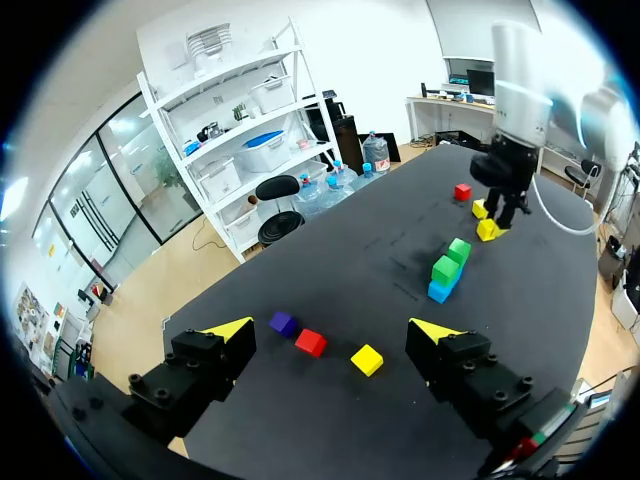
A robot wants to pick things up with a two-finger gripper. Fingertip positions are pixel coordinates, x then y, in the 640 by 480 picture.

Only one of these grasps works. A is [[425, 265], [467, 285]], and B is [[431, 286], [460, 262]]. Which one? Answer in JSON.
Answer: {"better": "A", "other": "finger_hits_object"}

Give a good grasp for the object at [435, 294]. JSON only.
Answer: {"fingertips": [[430, 262], [464, 286]]}

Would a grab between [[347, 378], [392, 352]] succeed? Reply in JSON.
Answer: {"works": true}

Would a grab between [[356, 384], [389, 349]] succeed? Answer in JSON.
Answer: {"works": true}

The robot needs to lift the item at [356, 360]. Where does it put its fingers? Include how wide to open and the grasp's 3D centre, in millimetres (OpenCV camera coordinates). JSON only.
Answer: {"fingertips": [[354, 375], [381, 349]], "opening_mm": 52, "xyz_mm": [52, 160, 249]}

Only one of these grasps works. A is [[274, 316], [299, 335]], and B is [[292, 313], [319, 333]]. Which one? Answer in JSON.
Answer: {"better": "A", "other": "slips"}

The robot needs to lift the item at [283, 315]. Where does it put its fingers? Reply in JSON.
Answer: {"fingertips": [[272, 330], [299, 323]]}

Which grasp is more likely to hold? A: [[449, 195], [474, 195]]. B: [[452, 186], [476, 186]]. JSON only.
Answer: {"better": "A", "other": "misses"}

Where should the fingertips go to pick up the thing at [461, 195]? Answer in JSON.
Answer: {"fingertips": [[450, 193], [473, 197]]}

